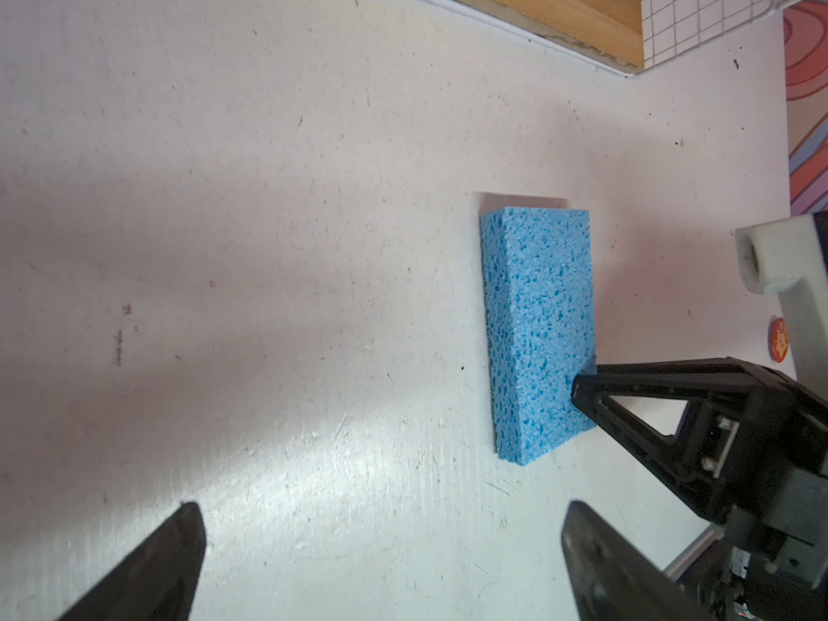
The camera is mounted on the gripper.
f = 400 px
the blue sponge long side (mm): 120
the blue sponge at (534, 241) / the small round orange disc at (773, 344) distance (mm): 453
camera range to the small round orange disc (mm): 454
